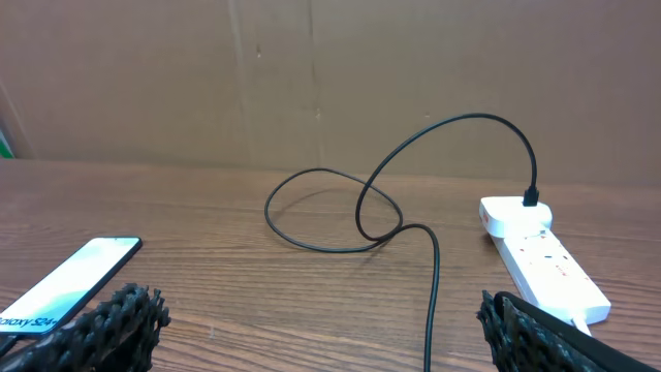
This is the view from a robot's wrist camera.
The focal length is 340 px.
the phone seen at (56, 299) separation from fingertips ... 39.8 cm.
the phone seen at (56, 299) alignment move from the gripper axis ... 29.0 cm to the left, then 18.7 cm down.
